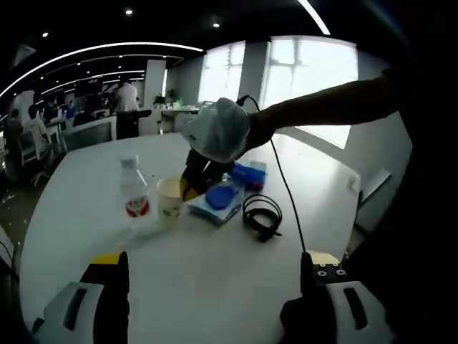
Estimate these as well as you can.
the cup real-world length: 3 inches
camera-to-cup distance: 12 inches
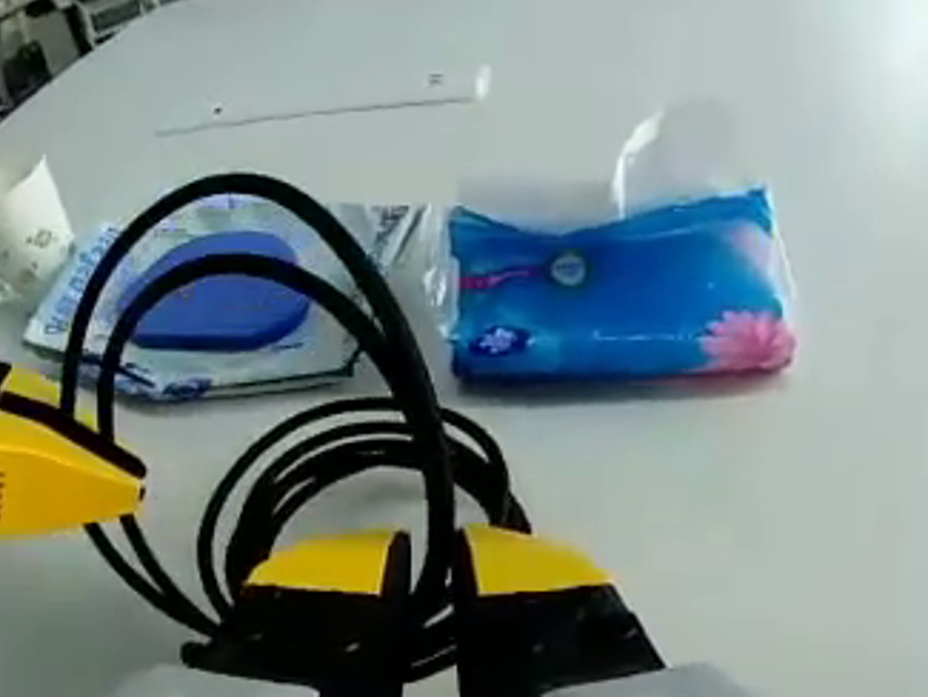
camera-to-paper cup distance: 12 inches
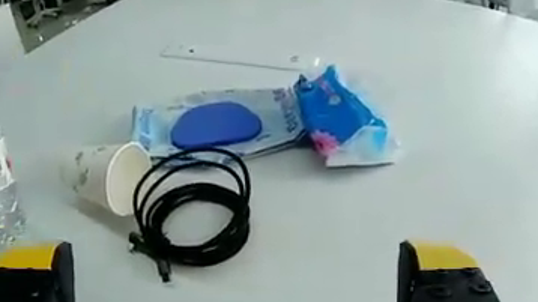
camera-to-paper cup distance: 12 inches
